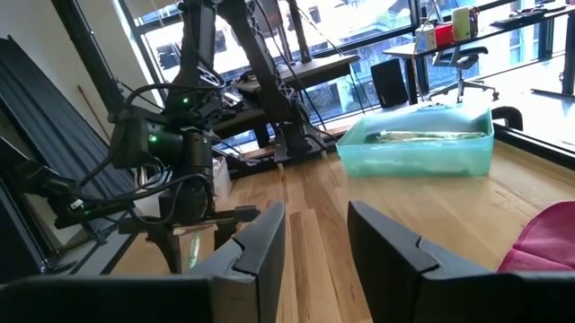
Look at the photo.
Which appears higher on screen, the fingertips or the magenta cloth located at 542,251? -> the fingertips
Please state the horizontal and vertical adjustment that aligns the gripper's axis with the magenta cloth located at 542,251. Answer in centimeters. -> right 24.5, down 13.6
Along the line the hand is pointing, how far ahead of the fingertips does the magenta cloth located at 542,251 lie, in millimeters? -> 151
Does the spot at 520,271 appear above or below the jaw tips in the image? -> below
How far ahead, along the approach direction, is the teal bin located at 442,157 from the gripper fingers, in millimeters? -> 340
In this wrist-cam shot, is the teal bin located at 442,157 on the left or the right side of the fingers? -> right
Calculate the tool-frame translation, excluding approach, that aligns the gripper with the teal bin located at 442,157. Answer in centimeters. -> right 22.6, down 10.1
